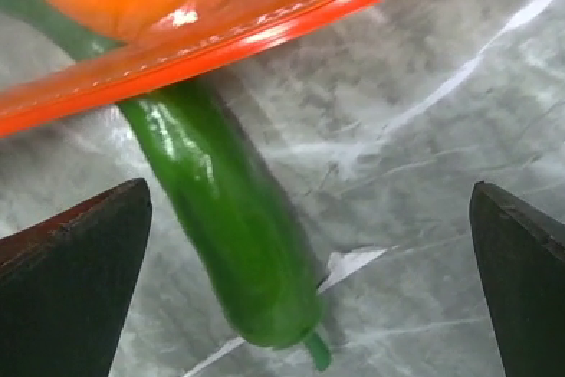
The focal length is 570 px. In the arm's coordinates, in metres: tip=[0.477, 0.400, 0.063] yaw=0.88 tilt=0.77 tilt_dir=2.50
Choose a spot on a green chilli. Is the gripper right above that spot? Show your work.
Green chilli: at (216, 199)
Going straight down, the gripper lands at: (318, 165)
Error right in the image ~ -0.028 m
Error up in the image ~ -0.005 m
Image right, in the arm's axes = (cos(yaw), sin(yaw)) = (cos(0.88), sin(0.88)) = (0.637, 0.771)
Image up, in the arm's axes = (-sin(yaw), cos(yaw)) = (-0.771, 0.637)
Move = error right * image right + error up * image up = -0.028 * (0.637, 0.771) + (-0.005) * (-0.771, 0.637) = (-0.014, -0.025) m
Goal = tip + move = (0.477, 0.400) + (-0.014, -0.025) = (0.463, 0.375) m
Length of the move = sqrt((-0.014)**2 + (-0.025)**2) = 0.029 m
Lined up (within 0.02 m)? 0.029 >= 0.02, so no
